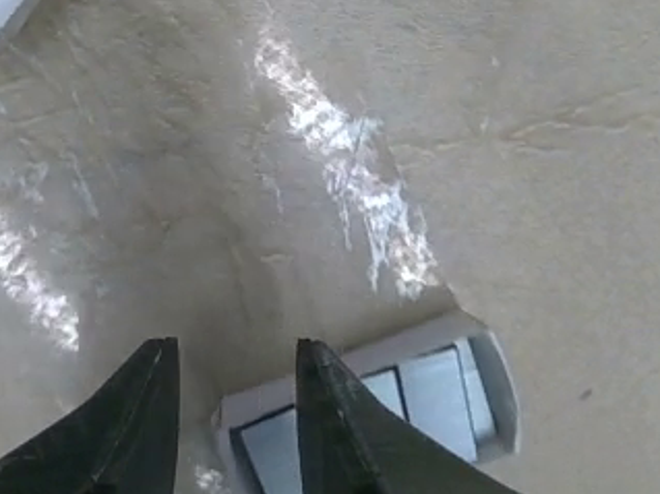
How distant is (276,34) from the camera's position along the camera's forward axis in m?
0.153

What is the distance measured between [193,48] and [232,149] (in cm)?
2.0

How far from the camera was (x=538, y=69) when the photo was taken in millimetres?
164

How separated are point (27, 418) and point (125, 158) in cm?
5.8

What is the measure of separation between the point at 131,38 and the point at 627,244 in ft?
0.359

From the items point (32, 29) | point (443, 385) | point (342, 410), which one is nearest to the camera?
point (342, 410)

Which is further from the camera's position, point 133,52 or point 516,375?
point 516,375

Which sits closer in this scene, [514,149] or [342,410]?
[342,410]

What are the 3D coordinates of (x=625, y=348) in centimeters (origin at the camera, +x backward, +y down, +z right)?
(-18.3, 2.2, 6.4)

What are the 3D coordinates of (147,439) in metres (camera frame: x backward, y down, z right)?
(-0.098, 0.024, -0.022)

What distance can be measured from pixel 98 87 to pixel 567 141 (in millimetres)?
93

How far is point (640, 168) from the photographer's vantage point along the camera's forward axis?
17.3 cm

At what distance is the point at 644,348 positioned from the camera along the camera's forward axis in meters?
0.184

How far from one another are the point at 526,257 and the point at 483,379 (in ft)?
0.088

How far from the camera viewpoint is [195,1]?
14.9 cm

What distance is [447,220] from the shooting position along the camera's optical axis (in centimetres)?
16.8

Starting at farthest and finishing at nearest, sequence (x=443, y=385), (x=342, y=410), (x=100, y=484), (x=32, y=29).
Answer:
(x=443, y=385) → (x=32, y=29) → (x=342, y=410) → (x=100, y=484)

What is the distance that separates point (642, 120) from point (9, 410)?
5.57 inches

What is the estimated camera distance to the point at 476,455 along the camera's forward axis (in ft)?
0.562

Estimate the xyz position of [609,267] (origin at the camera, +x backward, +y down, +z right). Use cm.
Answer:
(-17.7, 0.4, 5.8)

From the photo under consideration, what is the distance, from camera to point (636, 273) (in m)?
0.179

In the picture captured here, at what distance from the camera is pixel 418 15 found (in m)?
0.157

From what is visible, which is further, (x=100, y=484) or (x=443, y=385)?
(x=443, y=385)
